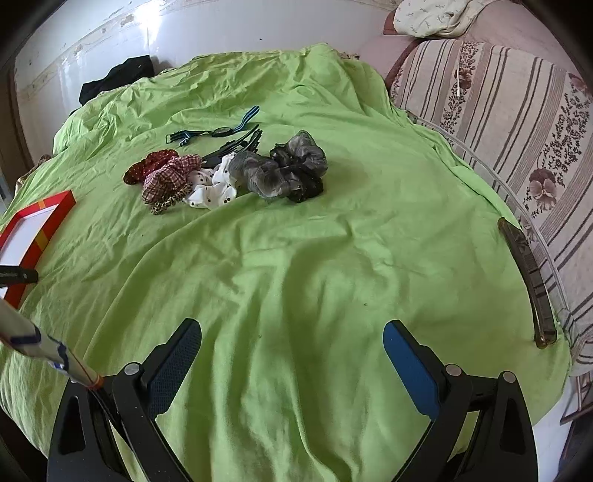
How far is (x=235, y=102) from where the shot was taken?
1.490 ft

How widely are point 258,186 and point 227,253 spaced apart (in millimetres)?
74

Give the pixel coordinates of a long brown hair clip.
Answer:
[528,282]

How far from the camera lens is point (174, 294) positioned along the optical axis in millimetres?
161

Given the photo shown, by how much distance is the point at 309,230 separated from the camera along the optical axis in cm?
21.1

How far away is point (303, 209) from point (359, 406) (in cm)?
18.6

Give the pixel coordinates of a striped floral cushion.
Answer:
(500, 122)

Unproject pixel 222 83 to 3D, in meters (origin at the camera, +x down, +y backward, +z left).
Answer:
(-0.439, -0.436, 0.180)

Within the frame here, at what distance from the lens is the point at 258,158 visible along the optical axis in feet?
0.742

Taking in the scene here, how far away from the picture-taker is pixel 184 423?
97 millimetres

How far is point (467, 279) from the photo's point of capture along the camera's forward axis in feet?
0.520

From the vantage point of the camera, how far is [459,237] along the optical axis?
0.198 metres

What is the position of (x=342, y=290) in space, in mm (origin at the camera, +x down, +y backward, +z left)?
(25, -160, -36)

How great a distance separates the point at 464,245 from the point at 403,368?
18.0 centimetres

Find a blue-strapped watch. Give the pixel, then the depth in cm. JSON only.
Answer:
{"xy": [222, 131], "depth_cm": 41.9}

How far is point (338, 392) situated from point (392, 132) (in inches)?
17.69

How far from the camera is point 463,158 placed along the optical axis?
1.006 feet

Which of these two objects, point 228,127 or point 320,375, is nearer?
point 320,375

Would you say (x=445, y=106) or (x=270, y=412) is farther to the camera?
(x=445, y=106)

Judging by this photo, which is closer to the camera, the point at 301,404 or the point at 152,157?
the point at 301,404
